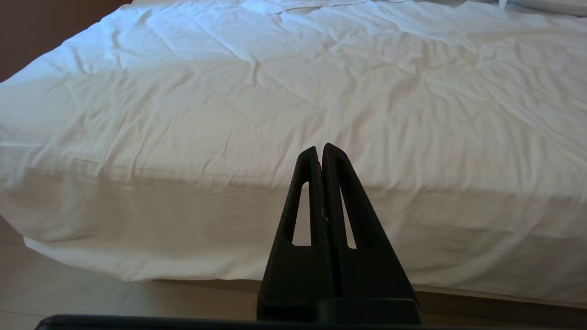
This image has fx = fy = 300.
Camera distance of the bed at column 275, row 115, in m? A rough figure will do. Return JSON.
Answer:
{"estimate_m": 0.46}
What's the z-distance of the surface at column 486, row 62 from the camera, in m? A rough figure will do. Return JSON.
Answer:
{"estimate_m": 0.56}
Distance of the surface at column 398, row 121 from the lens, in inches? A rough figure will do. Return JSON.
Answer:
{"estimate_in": 17}
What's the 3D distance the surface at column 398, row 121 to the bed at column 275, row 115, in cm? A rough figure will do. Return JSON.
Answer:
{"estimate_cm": 18}
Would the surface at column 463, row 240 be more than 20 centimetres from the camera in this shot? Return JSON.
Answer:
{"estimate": true}
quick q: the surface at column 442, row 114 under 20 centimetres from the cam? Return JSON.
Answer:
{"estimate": false}
